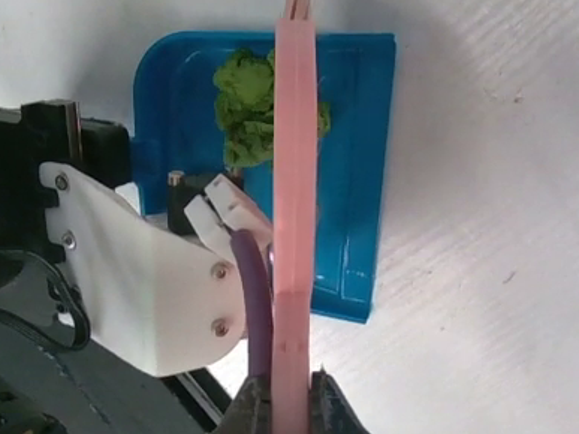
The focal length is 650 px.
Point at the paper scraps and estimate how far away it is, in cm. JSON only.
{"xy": [250, 108], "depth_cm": 27.4}
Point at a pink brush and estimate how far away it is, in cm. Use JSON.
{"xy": [295, 171], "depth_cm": 14.2}
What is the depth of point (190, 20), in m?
0.285
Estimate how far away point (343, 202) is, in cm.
28.6
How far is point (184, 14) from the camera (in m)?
0.285
